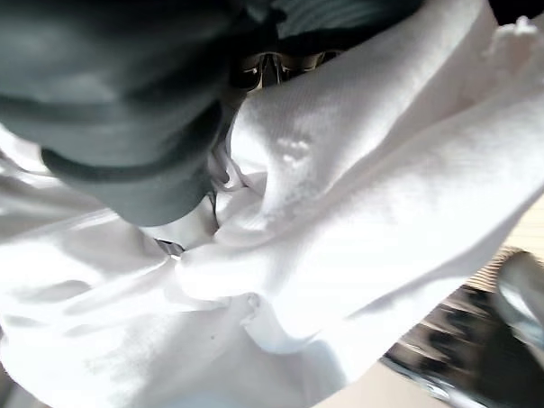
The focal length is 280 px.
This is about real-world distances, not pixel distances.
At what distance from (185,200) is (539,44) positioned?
10.2 centimetres

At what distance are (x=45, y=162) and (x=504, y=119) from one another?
0.112 m

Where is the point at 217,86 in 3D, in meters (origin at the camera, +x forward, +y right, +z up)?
(0.064, -0.012, 0.026)

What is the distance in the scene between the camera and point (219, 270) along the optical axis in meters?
0.074

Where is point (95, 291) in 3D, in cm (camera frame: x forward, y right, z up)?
(8.6, -5.6, -2.8)

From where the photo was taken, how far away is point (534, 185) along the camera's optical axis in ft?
0.244

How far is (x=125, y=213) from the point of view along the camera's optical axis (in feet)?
0.236

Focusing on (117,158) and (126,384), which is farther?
(126,384)

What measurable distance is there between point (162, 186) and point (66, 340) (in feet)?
0.224

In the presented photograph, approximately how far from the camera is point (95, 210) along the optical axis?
92 mm

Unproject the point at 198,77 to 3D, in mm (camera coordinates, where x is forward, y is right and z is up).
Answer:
(59, -15, 26)

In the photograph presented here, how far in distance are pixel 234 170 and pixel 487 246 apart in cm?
7.5

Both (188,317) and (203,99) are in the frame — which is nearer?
(203,99)

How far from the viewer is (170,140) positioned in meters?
0.064

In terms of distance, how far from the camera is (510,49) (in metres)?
0.082

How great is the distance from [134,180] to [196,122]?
20mm

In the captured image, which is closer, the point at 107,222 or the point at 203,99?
the point at 203,99

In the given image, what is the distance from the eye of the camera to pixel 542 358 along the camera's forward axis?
136 millimetres

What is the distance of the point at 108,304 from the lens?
3.47 inches

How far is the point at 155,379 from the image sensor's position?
0.089m

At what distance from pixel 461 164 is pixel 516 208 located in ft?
0.068
